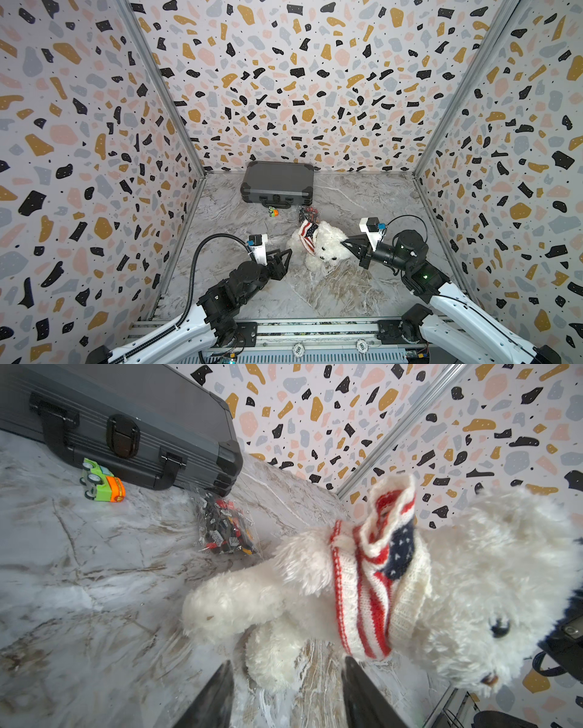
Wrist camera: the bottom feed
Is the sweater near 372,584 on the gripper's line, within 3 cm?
No
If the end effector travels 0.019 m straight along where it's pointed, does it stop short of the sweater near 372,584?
Yes
